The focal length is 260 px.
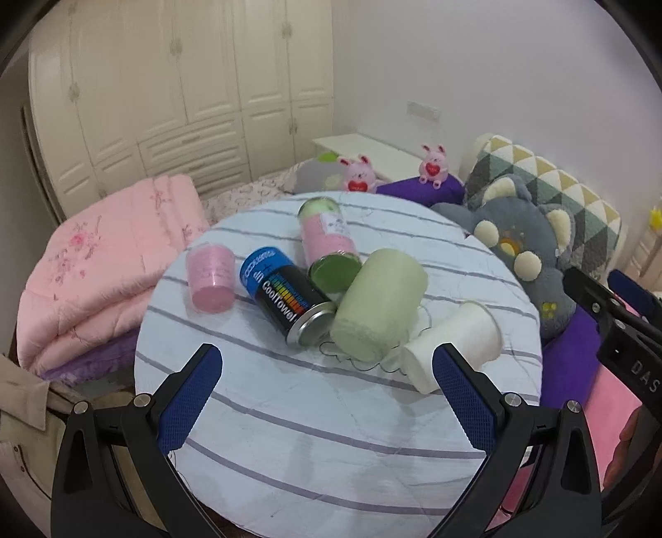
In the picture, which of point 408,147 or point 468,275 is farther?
point 408,147

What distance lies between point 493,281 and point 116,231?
46.07 inches

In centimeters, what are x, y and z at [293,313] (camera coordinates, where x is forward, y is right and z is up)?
(23.1, -3.0, -3.7)

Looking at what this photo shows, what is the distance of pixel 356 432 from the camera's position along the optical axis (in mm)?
195

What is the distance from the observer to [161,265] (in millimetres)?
652

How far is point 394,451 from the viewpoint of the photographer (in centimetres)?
17.9

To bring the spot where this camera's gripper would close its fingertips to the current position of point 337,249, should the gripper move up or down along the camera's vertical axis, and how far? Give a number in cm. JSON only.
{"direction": "up", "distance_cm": 6.0}

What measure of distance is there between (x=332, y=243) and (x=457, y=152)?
3.891 feet

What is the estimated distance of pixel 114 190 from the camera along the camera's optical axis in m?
1.294

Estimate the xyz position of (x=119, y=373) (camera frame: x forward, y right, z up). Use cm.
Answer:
(69.9, -81.2, -39.9)

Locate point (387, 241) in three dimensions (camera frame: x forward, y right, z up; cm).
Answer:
(39.0, 9.6, 4.9)

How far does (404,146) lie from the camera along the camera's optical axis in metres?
1.389

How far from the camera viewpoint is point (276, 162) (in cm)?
189.2

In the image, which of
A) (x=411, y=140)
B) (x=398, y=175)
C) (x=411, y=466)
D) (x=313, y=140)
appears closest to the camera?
(x=411, y=466)

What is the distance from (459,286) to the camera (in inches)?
12.50

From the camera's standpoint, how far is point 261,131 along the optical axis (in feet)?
5.490

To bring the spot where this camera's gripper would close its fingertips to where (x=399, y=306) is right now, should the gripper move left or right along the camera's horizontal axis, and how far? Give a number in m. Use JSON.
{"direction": "right", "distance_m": 0.070}

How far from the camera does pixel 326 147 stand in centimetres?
146.8

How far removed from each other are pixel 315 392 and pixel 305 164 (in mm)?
1324

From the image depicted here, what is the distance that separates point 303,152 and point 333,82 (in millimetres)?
672

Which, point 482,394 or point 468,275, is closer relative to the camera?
point 482,394

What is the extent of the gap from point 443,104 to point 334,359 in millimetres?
1352

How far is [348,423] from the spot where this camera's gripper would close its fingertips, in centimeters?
12.6

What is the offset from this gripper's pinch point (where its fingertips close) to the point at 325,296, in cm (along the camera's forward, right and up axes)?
(12.1, 0.0, 1.1)

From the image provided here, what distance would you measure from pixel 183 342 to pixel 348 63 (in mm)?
2010

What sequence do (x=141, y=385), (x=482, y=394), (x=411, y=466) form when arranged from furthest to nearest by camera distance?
(x=141, y=385)
(x=411, y=466)
(x=482, y=394)

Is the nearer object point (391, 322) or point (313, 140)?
point (391, 322)
